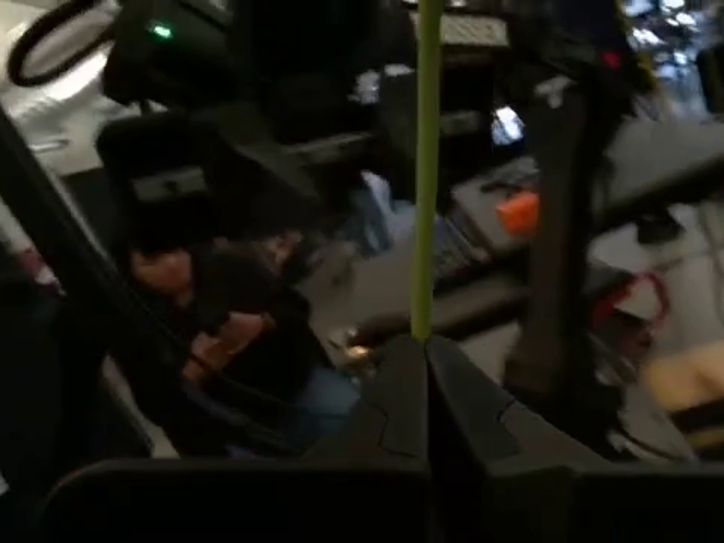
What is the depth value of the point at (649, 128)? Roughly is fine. It's about 39 inches away.
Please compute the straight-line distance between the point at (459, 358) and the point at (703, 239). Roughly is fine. 118 inches
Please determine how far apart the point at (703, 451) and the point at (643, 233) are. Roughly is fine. Just about 112 inches.
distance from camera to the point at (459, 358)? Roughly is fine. Looks like 4 inches.
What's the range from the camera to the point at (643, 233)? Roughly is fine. I'd say 113 inches.
